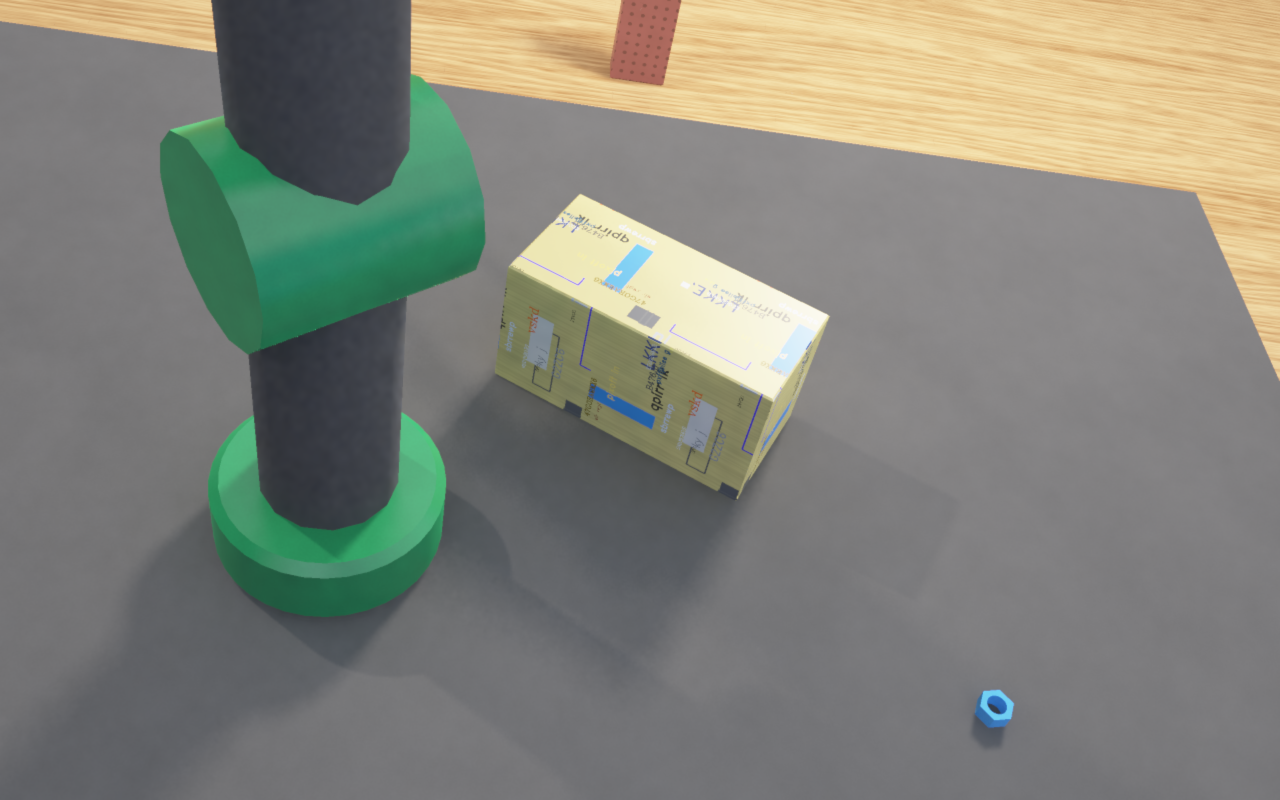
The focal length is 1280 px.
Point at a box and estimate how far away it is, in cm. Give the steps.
Location: (655, 343)
Endpoints: (604, 430), (694, 250)
Size in pixels = √((694 − 604)² + (430 − 250)²) = 201 px
True size ≈ 9.0 cm
Depth = focal length × true size ÷ size in pixels = 1280 × 9.0 ÷ 201 = 57.3 cm
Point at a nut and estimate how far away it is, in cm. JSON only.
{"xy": [999, 703], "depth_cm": 52.1}
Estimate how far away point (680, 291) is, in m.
0.553
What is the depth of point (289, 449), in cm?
45.0
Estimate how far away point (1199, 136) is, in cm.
234.8
